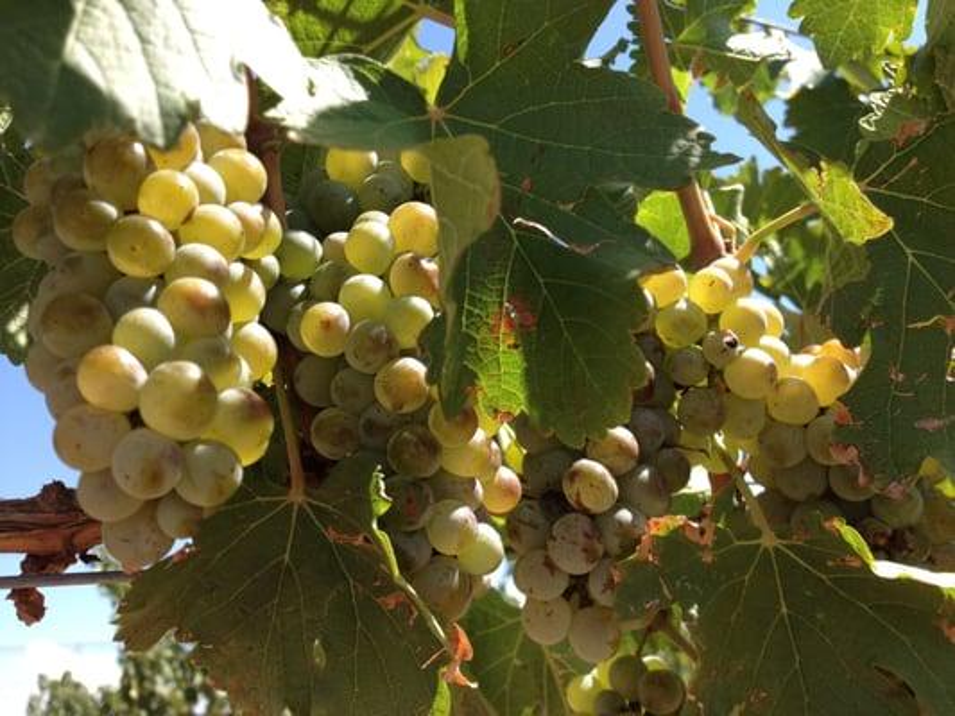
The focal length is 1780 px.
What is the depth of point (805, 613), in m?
0.508
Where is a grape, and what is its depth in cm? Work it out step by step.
Pixel: (88, 437)
Endpoints: (56, 451), (128, 419)
Size in pixels = √((128 - 56)² + (451 - 419)²) = 79 px
Actual size ≈ 1.8 cm
Distance = focal length × actual size / size in pixels = 1780 × 1.8 / 79 = 40.6 cm
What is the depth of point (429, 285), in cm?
47.4
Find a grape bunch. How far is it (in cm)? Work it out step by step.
Pixel: (389, 371)
Endpoints: (328, 153), (461, 614)
Size in pixels = √((461 - 328)² + (614 - 153)²) = 480 px
Actual size ≈ 12.6 cm
Distance = focal length × actual size / size in pixels = 1780 × 12.6 / 480 = 46.7 cm
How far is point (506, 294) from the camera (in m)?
0.474
